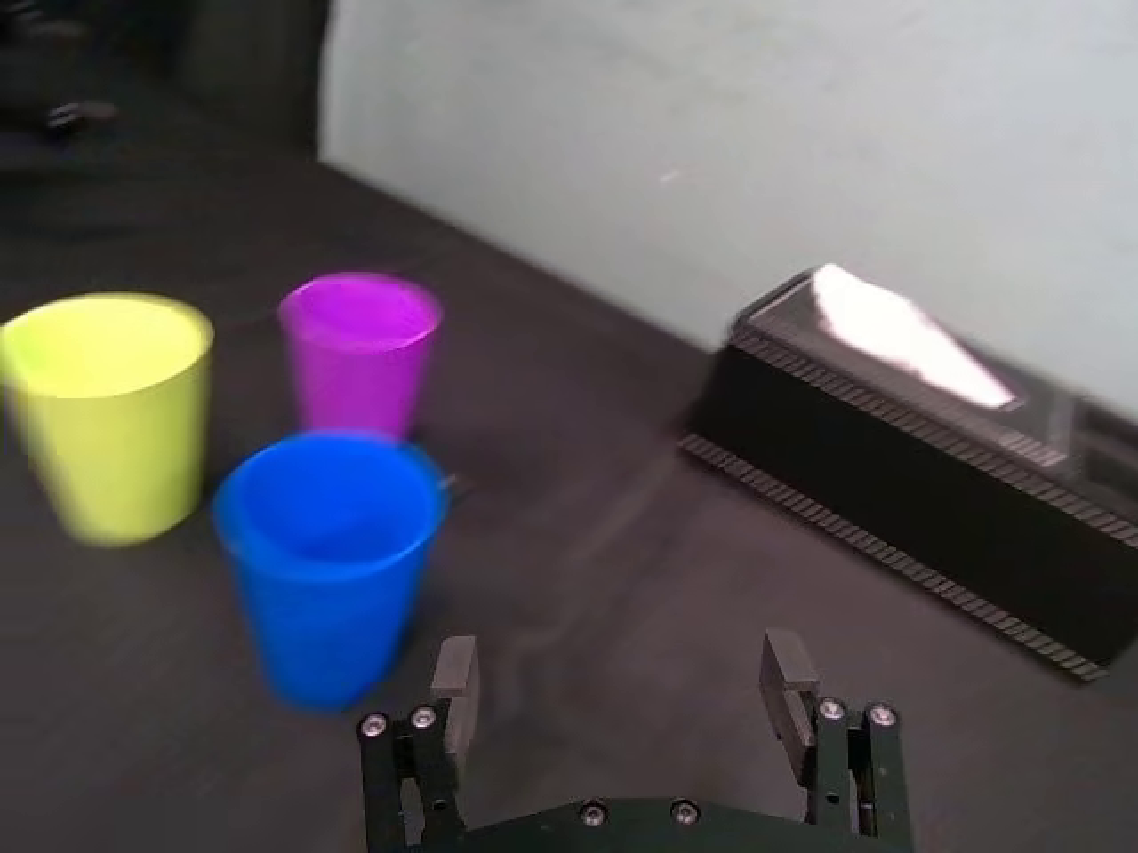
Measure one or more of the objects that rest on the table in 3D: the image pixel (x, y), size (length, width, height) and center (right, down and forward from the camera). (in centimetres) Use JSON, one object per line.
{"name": "blue plastic cup", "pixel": [328, 537], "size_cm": [6.5, 6.3, 8.1], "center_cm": [-8.2, 5.4, 24.1]}

